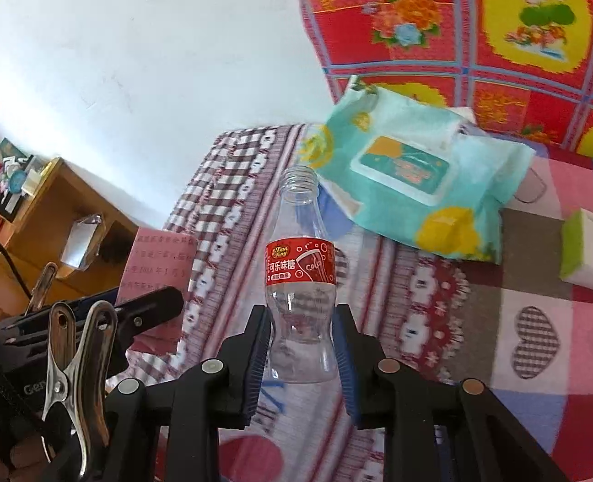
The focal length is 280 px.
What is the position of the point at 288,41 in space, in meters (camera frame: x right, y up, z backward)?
(-0.010, 0.211, -0.244)

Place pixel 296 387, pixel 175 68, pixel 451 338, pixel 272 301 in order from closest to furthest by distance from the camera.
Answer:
pixel 272 301, pixel 451 338, pixel 296 387, pixel 175 68

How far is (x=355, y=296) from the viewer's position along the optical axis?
0.221 meters

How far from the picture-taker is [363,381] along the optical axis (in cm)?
7.4

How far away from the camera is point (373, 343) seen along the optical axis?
0.093 meters

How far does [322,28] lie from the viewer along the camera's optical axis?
0.211 metres

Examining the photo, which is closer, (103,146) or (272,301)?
(272,301)

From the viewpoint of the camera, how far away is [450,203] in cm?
20.6

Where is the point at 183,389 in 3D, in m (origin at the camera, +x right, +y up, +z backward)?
(-0.032, -0.041, -0.066)

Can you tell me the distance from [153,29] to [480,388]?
1.440 ft

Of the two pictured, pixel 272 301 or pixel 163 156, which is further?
pixel 163 156

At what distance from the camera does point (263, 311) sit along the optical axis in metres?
0.113

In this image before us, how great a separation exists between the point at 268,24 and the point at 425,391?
32.1cm

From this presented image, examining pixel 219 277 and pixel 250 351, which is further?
pixel 219 277

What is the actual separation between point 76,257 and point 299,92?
1.238 meters

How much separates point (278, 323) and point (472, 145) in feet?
0.709

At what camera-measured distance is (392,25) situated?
18.8cm

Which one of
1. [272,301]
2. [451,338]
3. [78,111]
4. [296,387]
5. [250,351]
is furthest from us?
[78,111]

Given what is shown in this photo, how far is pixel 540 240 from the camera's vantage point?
0.592ft

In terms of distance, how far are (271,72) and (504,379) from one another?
381 millimetres

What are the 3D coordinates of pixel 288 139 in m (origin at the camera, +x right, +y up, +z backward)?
(-0.010, 0.125, -0.335)

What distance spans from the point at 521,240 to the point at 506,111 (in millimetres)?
146

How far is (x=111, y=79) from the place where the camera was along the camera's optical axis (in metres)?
0.350
